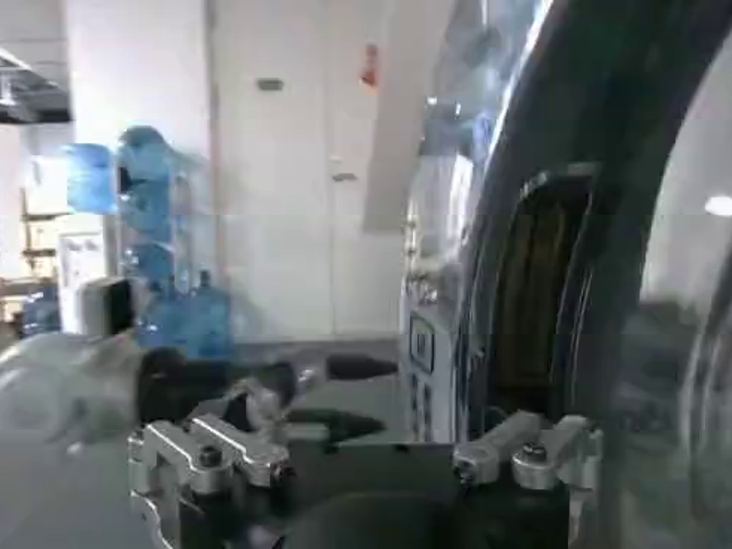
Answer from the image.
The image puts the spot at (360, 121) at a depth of 12.3 ft.
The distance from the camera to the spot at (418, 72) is 4.5 ft.
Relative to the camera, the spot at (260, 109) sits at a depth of 12.1 ft.
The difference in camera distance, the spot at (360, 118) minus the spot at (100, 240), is 2.2 ft.
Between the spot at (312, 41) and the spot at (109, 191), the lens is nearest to the spot at (109, 191).
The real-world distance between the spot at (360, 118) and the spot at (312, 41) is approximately 2.2 ft.
